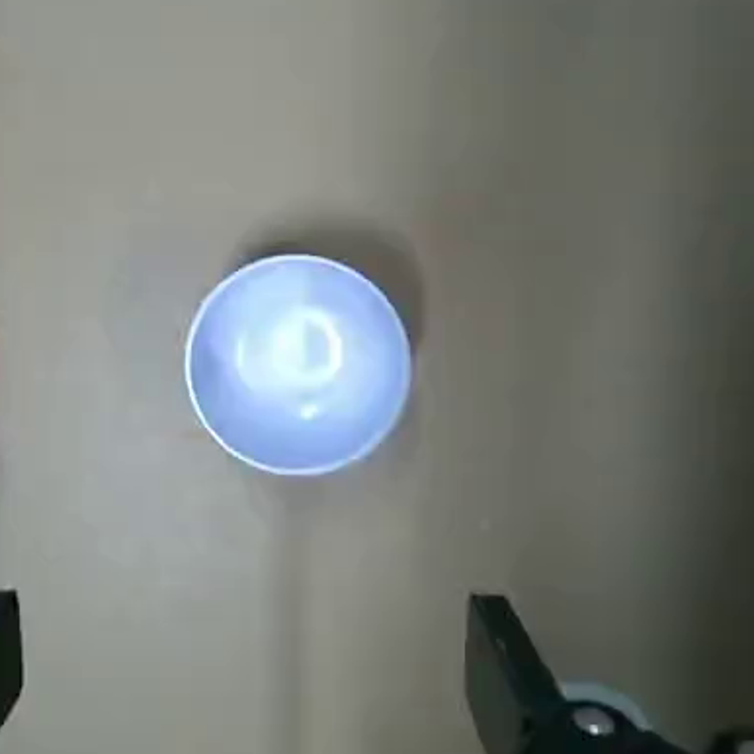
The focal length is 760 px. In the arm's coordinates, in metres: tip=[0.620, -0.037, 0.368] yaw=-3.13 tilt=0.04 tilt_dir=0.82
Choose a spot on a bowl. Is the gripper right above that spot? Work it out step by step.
Bowl: pixel (297, 362)
Going straight down, the gripper lands at: (300, 353)
Error right in the image ≈ -0.001 m
Error up in the image ≈ -0.007 m
Image right, in the arm's axes = (cos(yaw), sin(yaw)) = (cos(-3.13), sin(-3.13)) = (-1.000, -0.012)
Image up, in the arm's axes = (-sin(yaw), cos(yaw)) = (0.012, -1.000)
Move = error right · image right + error up · image up = -0.001 · (-1.000, -0.012) + (-0.007) · (0.012, -1.000) = (0.001, 0.007) m
New position = tip + move = (0.620, -0.037) + (0.001, 0.007) = (0.621, -0.030) m
Length of the move = √(0.001² + 0.007²) = 0.007 m
Lined up (within 0.02 m)? 0.007 < 0.02, so yes
